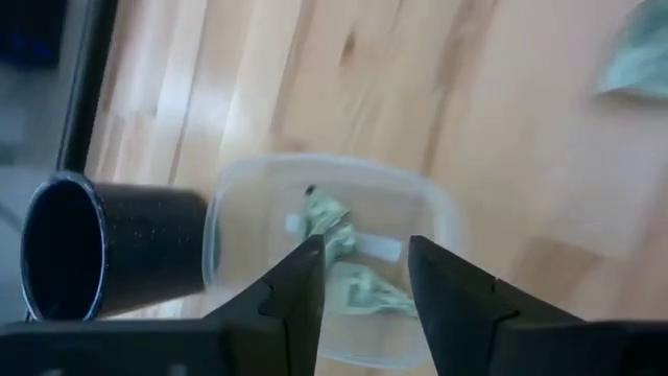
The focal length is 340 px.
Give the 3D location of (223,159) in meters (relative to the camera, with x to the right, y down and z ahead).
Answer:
(-0.089, -0.025, 0.266)

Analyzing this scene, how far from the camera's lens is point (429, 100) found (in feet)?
0.640

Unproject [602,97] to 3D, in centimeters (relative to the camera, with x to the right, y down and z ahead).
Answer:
(12.6, -4.4, 15.8)

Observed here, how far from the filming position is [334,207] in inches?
8.40

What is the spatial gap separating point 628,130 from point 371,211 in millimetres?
131

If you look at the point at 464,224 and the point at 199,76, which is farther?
the point at 199,76

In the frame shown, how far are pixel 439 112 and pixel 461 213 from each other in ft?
0.192

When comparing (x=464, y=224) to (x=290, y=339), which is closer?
(x=290, y=339)

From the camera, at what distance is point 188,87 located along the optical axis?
288mm

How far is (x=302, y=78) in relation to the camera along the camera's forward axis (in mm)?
235

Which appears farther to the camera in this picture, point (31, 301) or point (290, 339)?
point (31, 301)

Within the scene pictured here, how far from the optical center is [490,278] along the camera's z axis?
0.247 feet

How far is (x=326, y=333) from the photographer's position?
0.216 metres

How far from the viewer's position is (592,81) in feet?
0.525

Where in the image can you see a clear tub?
[225, 226]

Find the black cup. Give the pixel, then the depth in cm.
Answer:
(94, 245), 25.0 cm

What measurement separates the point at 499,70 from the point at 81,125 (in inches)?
15.19

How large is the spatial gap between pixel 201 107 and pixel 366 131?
150mm

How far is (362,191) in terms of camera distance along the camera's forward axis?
8.28 inches
